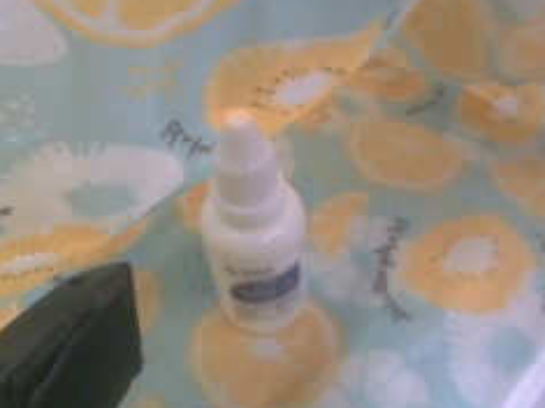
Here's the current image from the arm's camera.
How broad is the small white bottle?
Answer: About 0.030 m
